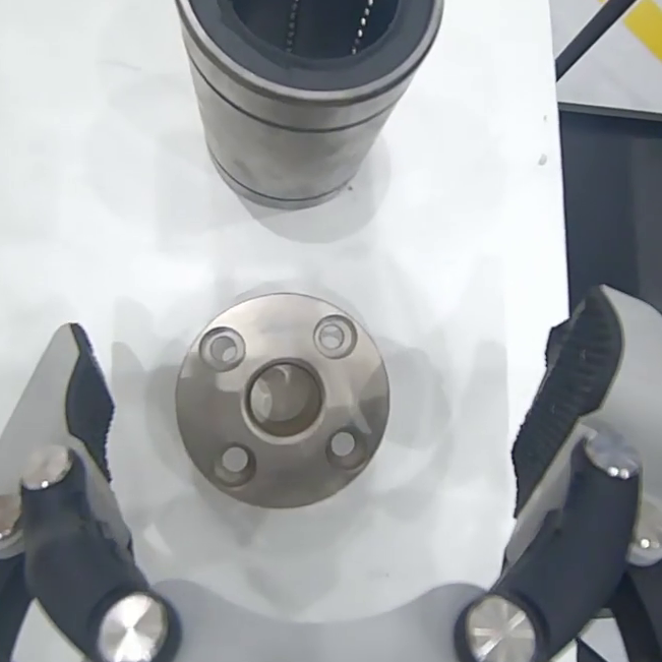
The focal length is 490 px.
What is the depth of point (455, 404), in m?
0.157
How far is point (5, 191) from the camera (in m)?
0.144
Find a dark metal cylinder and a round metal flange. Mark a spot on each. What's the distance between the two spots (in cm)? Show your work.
Dark metal cylinder: at (300, 35), depth: about 13.1 cm
Round metal flange: at (282, 400), depth: about 12.3 cm
Gap in the image plane: about 9.8 cm
Depth gap = 13.1 - 12.3 = 0.8 cm
Straight-line distance = sqrt(gap in the image plane^2 + depth gap^2) = sqrt(9.8^2 + 0.8^2) = 9.8 cm
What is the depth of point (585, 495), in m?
0.071
